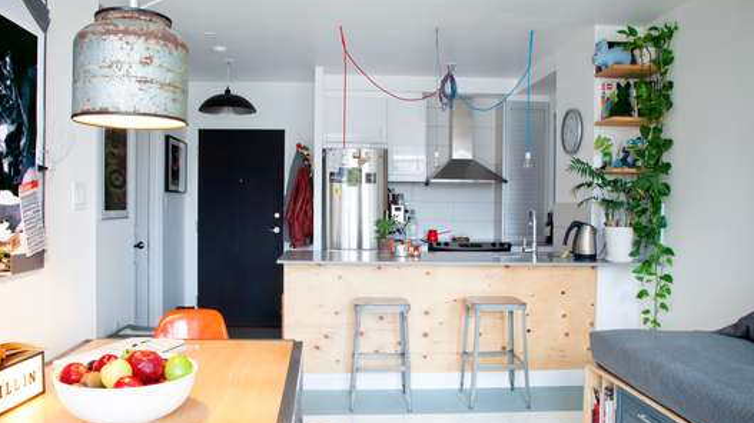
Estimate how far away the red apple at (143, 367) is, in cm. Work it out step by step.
Endpoints: (127, 361), (164, 361)
Physical span ≈ 9.1 cm
Span in the image = 164 - 127 = 37 px
Focal length ≈ 550 px
Depth = focal length * physical span / span in the image = 550 * 9.1 / 37 = 135.3 cm
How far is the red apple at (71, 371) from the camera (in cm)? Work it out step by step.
Endpoints: (59, 372), (86, 372)
Physical span ≈ 6.6 cm
Span in the image = 86 - 59 = 27 px
Depth = focal length * physical span / span in the image = 550 * 6.6 / 27 = 134.4 cm
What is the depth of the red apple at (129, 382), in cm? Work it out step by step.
Endpoints: (113, 386), (142, 383)
Physical span ≈ 7.0 cm
Span in the image = sqrt((142 - 113)^2 + (386 - 383)^2) = 29 px
Depth = focal length * physical span / span in the image = 550 * 7.0 / 29 = 132.8 cm
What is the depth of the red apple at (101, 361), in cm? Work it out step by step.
Endpoints: (89, 370), (117, 354)
Physical span ≈ 8.2 cm
Span in the image = sqrt((117 - 89)^2 + (370 - 354)^2) = 32 px
Depth = focal length * physical span / span in the image = 550 * 8.2 / 32 = 140.9 cm
